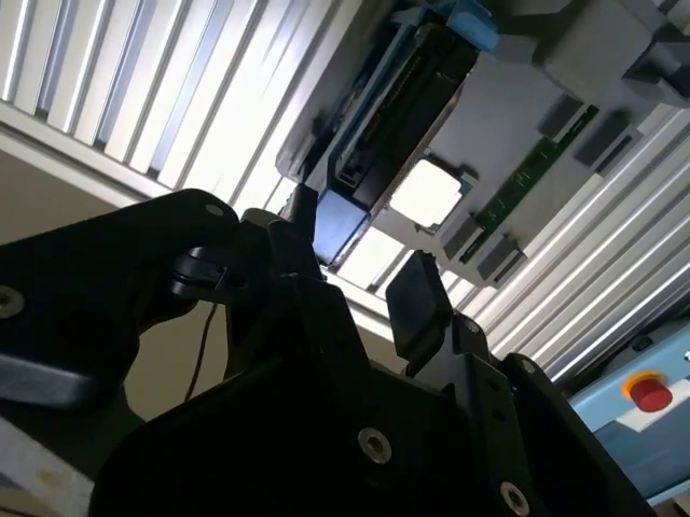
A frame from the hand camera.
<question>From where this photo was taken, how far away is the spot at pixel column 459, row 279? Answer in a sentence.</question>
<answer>From the viewpoint of this photo, the spot at pixel column 459, row 279 is 36.9 cm away.</answer>
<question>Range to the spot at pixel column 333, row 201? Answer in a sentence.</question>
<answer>The distance from the camera to the spot at pixel column 333, row 201 is 16.2 cm.</answer>
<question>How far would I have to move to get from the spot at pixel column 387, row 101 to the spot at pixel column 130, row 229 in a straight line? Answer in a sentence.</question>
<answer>distance from the spot at pixel column 387, row 101 to the spot at pixel column 130, row 229 is roughly 9.9 cm</answer>
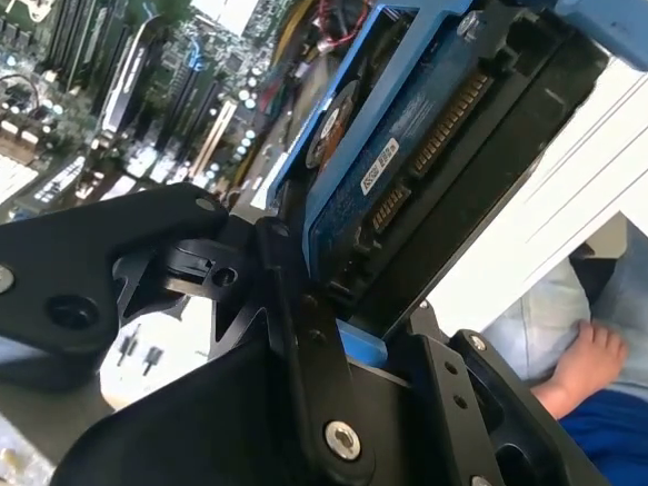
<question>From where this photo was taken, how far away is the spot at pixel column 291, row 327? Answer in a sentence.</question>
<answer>From the viewpoint of this photo, the spot at pixel column 291, row 327 is 8.6 cm away.</answer>
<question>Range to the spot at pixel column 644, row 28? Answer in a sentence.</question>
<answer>The distance from the camera to the spot at pixel column 644, row 28 is 8.2 cm.</answer>
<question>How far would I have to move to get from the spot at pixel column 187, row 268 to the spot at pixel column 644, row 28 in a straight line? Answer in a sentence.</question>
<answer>distance from the spot at pixel column 187, row 268 to the spot at pixel column 644, row 28 is roughly 10.7 cm</answer>
